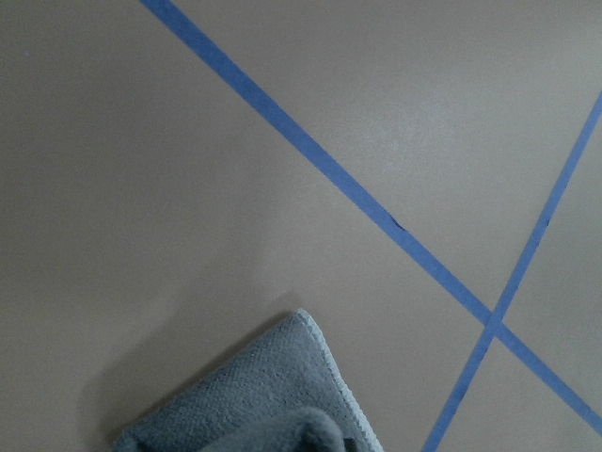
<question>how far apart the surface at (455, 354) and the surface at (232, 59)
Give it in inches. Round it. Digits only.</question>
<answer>8</answer>
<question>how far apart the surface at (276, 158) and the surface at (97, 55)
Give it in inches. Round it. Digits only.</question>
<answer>3</answer>
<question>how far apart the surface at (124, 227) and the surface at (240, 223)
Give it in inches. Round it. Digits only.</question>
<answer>2</answer>
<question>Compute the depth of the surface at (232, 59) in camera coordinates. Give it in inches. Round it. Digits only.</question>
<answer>8</answer>
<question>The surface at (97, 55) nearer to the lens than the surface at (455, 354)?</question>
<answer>Yes</answer>
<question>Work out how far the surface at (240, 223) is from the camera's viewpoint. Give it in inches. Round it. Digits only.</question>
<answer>8</answer>
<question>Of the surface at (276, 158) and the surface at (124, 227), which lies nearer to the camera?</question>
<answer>surface at (124, 227)</answer>
